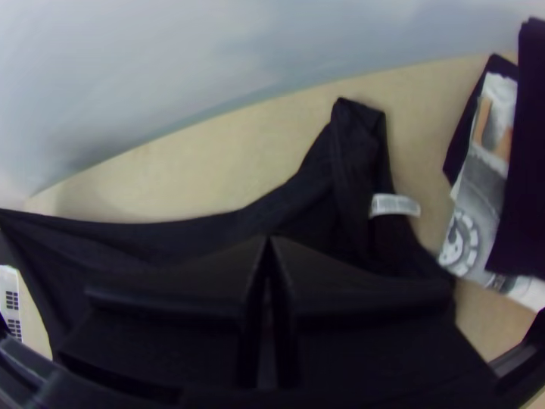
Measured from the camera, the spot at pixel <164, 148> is 12.9 inches away.
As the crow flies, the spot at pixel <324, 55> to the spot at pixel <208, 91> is 6.3 inches.
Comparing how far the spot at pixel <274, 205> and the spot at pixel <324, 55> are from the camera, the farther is the spot at pixel <324, 55>.
